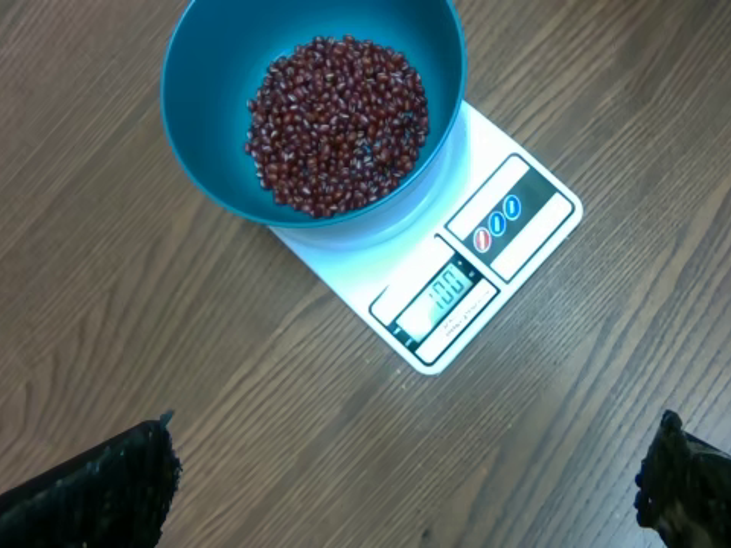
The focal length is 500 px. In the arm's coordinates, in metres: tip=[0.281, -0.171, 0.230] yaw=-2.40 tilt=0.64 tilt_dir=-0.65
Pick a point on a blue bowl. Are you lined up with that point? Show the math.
Blue bowl: at (235, 35)
Spot straight below the gripper: (463, 387)
Gap right in the picture ≈ -0.135 m
Gap up in the picture ≈ 0.212 m
Picture right, in the arm's axes = (cos(yaw), sin(yaw)) = (cos(-2.40), sin(-2.40)) = (-0.737, -0.675)
Picture up, in the arm's axes = (-sin(yaw), cos(yaw)) = (0.675, -0.737)
Move = gap right × picture right + gap up × picture up = -0.135 × (-0.737, -0.675) + 0.212 × (0.675, -0.737) = (0.243, -0.065) m
Target = tip + move = (0.281, -0.171) + (0.243, -0.065) = (0.524, -0.236) m
Length of the move = √(0.243² + (-0.065)²) = 0.252 m
Lined up (within 0.02 m)? 0.252 ≥ 0.02, so no
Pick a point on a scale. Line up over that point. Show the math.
Scale: at (427, 261)
Spot straight below the gripper: (463, 387)
Gap right in the picture ≈ -0.022 m
Gap up in the picture ≈ 0.081 m
Picture right, in the arm's axes = (cos(yaw), sin(yaw)) = (cos(-2.40), sin(-2.40)) = (-0.737, -0.675)
Picture up, in the arm's axes = (-sin(yaw), cos(yaw)) = (0.675, -0.737)
Move = gap right × picture right + gap up × picture up = -0.022 × (-0.737, -0.675) + 0.081 × (0.675, -0.737) = (0.071, -0.045) m
Target = tip + move = (0.281, -0.171) + (0.071, -0.045) = (0.352, -0.216) m
Length of the move = √(0.071² + (-0.045)²) = 0.084 m
Lined up before moving (within 0.02 m)? 0.084 ≥ 0.02, so no
